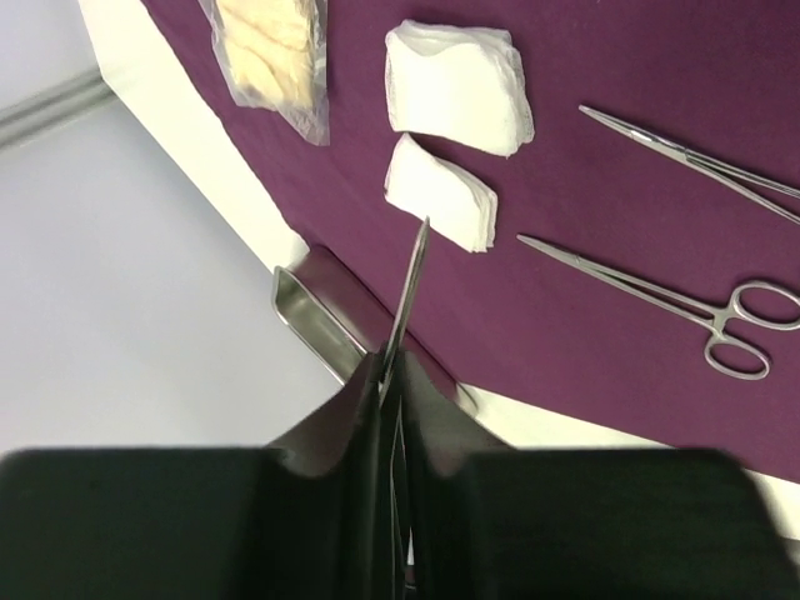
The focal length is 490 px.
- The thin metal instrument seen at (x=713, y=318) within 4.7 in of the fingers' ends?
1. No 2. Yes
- 1
